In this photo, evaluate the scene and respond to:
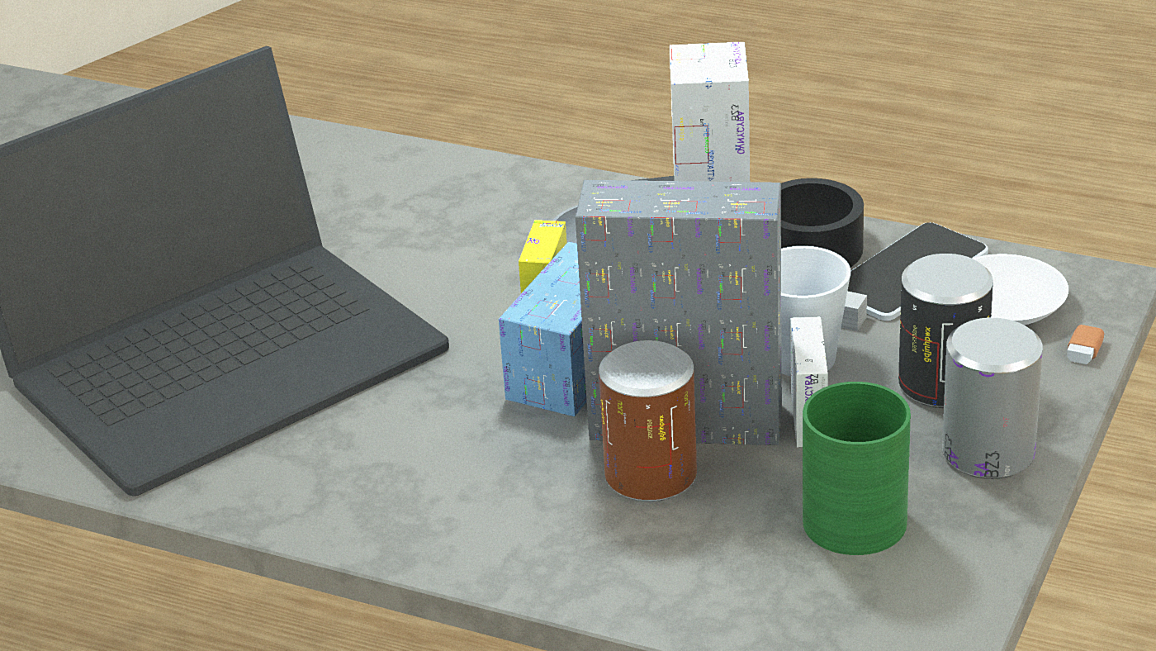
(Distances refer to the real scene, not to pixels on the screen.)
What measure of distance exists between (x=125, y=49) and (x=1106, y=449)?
221.3 centimetres

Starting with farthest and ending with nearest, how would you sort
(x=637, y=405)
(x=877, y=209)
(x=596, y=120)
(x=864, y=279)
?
(x=596, y=120) → (x=877, y=209) → (x=864, y=279) → (x=637, y=405)

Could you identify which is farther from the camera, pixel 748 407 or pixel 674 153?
pixel 674 153

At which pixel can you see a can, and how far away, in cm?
(933, 317), 188.1 cm

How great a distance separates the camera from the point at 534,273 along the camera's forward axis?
6.623 ft

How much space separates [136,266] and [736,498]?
0.595 meters

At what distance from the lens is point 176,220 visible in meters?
2.084

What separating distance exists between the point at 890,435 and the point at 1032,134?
8.342 feet

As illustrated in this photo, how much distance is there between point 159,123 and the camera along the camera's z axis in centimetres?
205.4

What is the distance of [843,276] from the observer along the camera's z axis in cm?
196.4

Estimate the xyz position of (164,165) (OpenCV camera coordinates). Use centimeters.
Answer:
(-36.6, -14.2, 206.6)

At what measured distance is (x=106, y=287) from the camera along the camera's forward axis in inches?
81.00

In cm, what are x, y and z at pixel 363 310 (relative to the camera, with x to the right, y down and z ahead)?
(-19.1, -1.4, 207.9)

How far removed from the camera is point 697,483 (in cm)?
186.6

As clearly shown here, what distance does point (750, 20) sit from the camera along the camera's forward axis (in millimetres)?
4603

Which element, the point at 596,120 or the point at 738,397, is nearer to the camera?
the point at 738,397

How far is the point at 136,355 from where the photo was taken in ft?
6.686

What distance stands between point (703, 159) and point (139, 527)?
0.571m
